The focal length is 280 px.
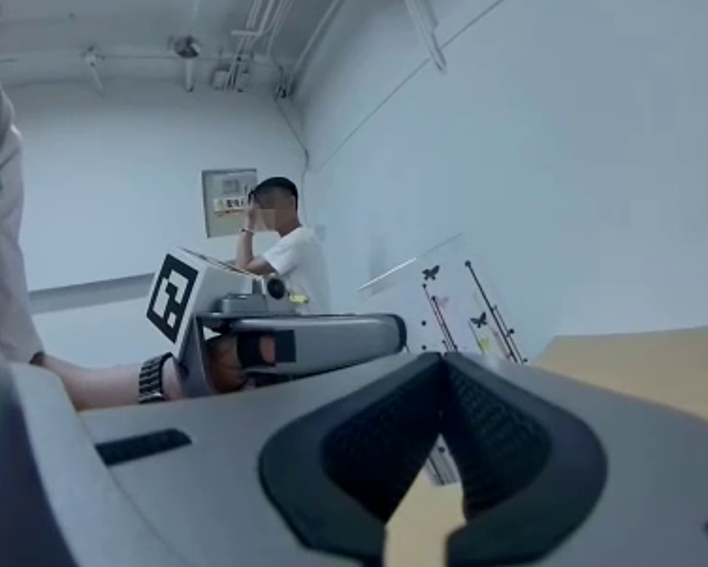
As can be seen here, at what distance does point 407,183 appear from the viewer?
4.546 feet

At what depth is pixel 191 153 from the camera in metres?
2.091

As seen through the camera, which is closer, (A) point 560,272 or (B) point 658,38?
(B) point 658,38

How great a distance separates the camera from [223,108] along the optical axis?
2.151 meters

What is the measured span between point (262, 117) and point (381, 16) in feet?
4.687

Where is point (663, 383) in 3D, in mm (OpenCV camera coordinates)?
(656, 277, 399)

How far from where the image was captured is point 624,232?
1.944 ft

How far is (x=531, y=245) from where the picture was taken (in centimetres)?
89.2

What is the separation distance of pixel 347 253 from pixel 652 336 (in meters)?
1.868

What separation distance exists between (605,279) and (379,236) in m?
1.259

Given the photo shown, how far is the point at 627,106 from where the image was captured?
45.6 cm

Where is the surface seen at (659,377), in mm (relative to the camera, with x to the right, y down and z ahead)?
(673, 272, 421)

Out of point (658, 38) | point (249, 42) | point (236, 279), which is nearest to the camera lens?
point (236, 279)

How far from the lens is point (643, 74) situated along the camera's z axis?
14.88 inches

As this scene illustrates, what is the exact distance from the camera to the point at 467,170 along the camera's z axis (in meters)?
1.043

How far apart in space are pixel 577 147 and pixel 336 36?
1.903m

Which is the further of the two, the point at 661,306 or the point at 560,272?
the point at 560,272

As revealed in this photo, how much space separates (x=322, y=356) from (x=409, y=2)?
1.630 meters

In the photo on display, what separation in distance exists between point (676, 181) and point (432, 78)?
1096 millimetres

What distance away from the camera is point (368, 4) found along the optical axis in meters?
1.276

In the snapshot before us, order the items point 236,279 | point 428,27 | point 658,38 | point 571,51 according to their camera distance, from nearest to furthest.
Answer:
1. point 236,279
2. point 658,38
3. point 571,51
4. point 428,27

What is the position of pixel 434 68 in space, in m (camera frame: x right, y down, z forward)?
(0.319, -0.980, 1.030)

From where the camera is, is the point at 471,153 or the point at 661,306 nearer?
the point at 661,306
